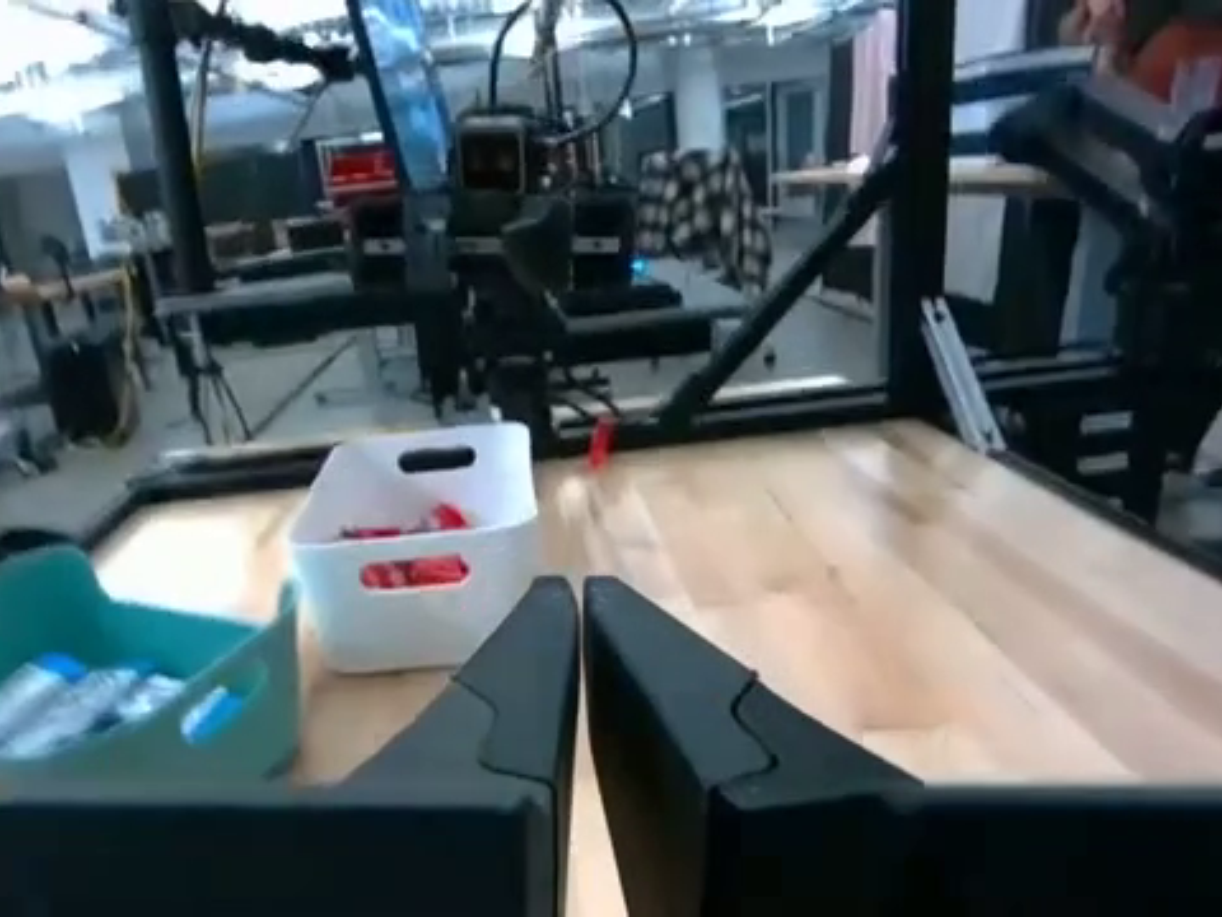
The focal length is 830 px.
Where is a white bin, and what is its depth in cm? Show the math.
Location: (385, 627)
Edge pixels: (294, 564), (537, 537)
Apparent size = √((537 − 294)² + (564 − 537)²) = 244 px
True size ≈ 12.5 cm
Depth = focal length × true size ÷ apparent size = 830 × 12.5 ÷ 244 = 42.5 cm
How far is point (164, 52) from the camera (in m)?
1.039
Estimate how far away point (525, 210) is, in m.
0.519
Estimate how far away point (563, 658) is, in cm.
8.0
